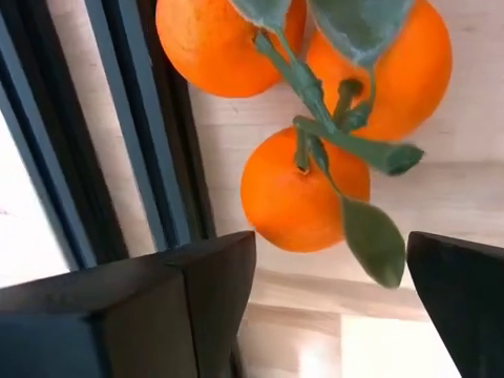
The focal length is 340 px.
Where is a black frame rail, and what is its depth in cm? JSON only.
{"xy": [9, 27], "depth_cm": 13.5}
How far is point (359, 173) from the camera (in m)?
0.11
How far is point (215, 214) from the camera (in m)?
0.16
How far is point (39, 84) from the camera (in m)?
0.14
